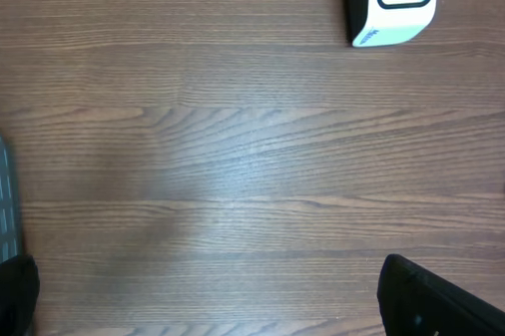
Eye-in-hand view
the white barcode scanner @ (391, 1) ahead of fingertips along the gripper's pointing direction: 14.5 inches
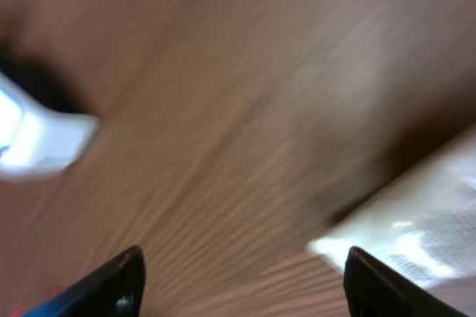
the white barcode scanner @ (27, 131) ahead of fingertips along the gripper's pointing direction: 7.0 inches
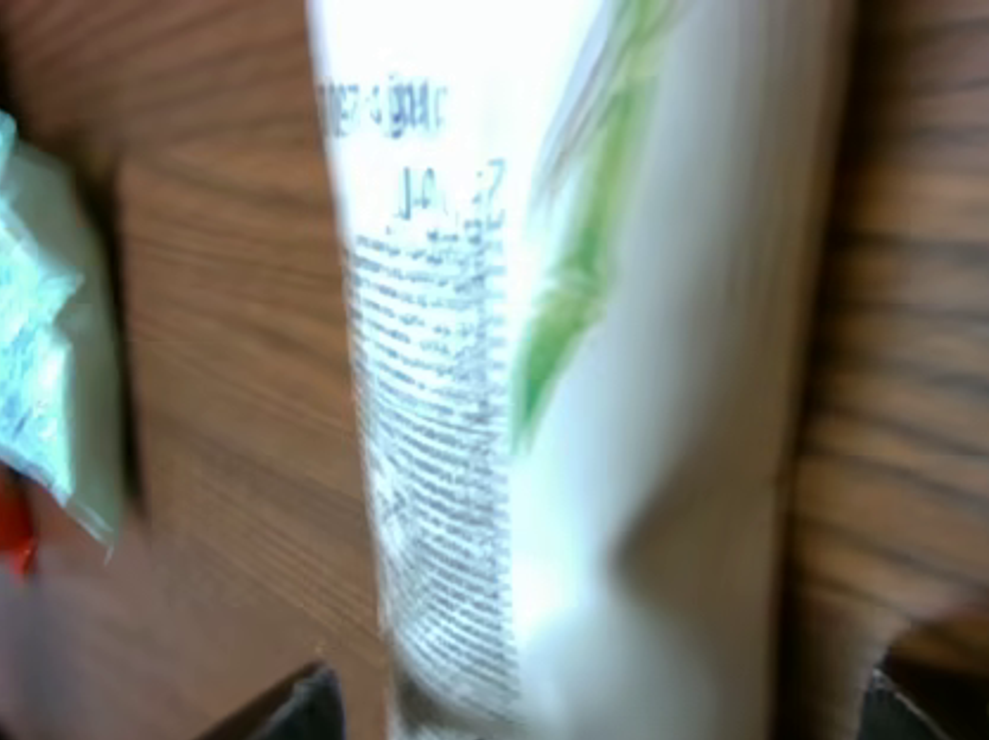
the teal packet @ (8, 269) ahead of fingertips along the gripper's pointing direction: 5.5 inches
